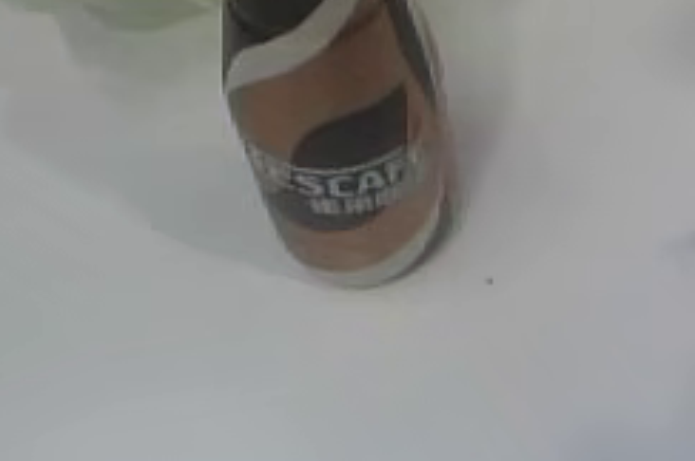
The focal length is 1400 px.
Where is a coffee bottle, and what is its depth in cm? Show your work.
Position in the image: (334, 95)
Edge pixels: (222, 41), (413, 8)
Span in pixels = sqrt((413 - 222)^2 + (41 - 8)^2) = 194 px
True span: about 4.7 cm
Distance from the camera = focal length * true span / span in pixels = 1400 * 4.7 / 194 = 33.9 cm
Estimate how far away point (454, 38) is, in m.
0.457
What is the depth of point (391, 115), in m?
0.353
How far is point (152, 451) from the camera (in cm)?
40.6
